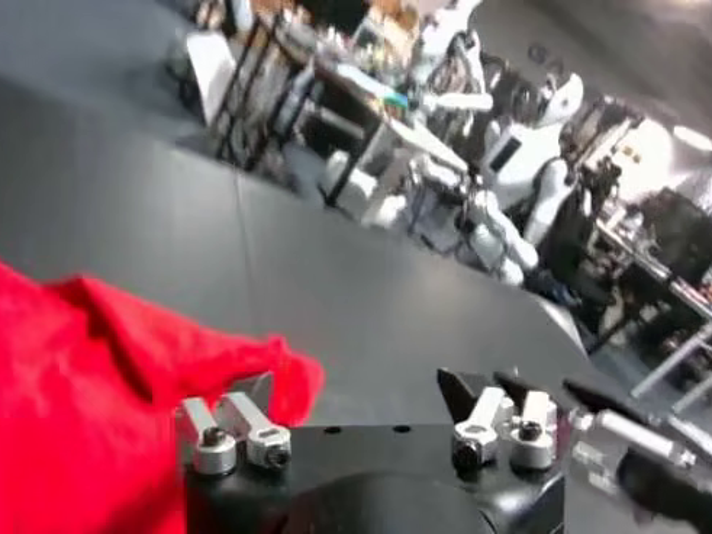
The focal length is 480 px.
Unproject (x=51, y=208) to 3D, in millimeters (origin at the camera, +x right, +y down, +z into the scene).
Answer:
(-237, -46, 360)

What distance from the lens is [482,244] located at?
6.707ft

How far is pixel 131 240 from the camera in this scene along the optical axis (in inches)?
15.00

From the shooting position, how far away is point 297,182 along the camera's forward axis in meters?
3.069

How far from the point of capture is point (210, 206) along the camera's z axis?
1.625 ft

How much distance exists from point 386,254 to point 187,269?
32.1 centimetres

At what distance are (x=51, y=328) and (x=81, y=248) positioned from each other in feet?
0.367

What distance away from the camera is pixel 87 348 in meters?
0.256

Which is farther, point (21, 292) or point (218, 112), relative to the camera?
point (218, 112)

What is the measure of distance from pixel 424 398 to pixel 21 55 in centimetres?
289.7

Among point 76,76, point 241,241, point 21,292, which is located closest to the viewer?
point 21,292

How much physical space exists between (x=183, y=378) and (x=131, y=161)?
306 mm

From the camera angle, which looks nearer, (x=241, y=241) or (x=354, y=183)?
(x=241, y=241)

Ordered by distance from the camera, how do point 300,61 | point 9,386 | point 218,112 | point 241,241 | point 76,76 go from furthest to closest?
point 218,112, point 76,76, point 300,61, point 241,241, point 9,386

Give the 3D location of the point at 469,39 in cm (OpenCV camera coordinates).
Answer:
(61.7, -124.0, 262.0)

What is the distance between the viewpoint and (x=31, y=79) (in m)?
2.236

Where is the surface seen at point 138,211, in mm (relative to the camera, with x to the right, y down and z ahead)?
(-196, -50, 420)

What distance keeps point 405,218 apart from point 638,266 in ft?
5.120

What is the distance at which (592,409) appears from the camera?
33.9 centimetres

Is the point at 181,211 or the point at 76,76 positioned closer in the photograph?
the point at 181,211

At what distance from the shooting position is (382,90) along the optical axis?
192.8 cm

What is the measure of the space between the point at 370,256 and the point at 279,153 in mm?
2806

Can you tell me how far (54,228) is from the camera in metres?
0.343
